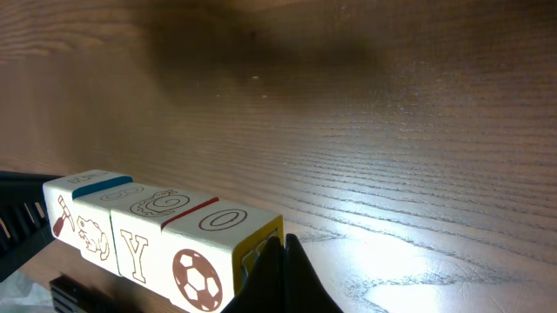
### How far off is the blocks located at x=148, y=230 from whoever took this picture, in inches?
It's about 4.1 in away.

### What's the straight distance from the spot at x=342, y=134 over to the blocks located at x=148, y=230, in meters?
Around 0.146 m.

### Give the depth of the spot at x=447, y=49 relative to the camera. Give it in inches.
The spot at x=447, y=49 sits about 6.5 in away.

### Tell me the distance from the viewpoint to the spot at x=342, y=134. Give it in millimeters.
Around 206 mm.

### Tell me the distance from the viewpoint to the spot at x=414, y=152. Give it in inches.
Maybe 7.2 in.

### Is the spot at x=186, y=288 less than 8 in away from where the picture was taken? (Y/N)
Y

